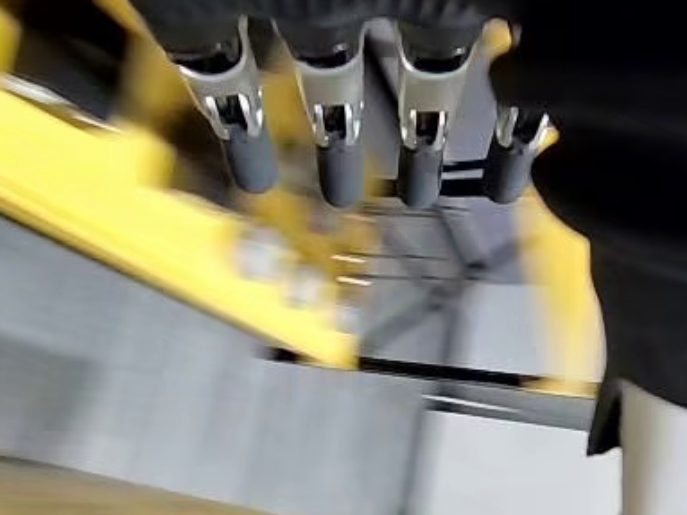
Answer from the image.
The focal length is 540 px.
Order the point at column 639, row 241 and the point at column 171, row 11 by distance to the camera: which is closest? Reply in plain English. Between the point at column 639, row 241 and the point at column 171, row 11, the lens is nearest to the point at column 639, row 241.
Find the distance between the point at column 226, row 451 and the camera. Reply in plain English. The distance from the camera to the point at column 226, row 451 is 41.8 inches.
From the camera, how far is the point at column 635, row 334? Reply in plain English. The camera's distance to the point at column 635, row 334 comes out to 2.9 inches.
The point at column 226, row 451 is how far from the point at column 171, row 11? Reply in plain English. The direct distance between the point at column 171, row 11 and the point at column 226, row 451 works out to 42.4 inches.
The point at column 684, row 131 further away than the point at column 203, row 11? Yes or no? No
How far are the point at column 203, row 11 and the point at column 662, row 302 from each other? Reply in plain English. The estimated distance from the point at column 662, row 302 to the point at column 203, row 11 is 3.0 inches.
